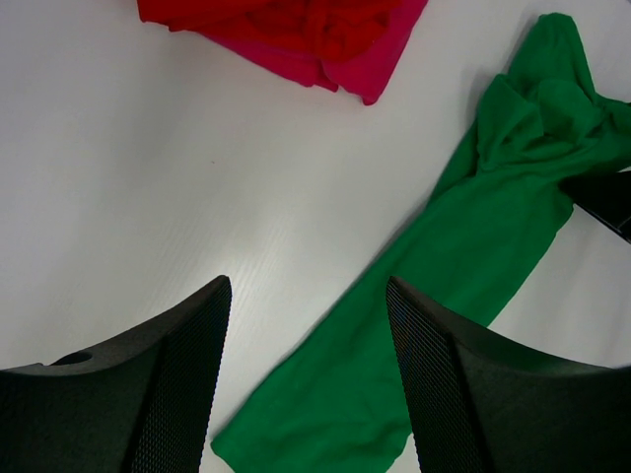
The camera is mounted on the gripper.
How far is the spot at pixel column 454, row 270 from me, looking through this camera? about 16.0 in
How far is the spot at pixel column 199, row 157 from me, looking through this camera? about 13.6 in
How far is the spot at pixel column 234, row 34 from me, looking through this camera? about 12.2 in
How far is the spot at pixel column 202, row 135 from me, looking through this camera? about 13.6 in
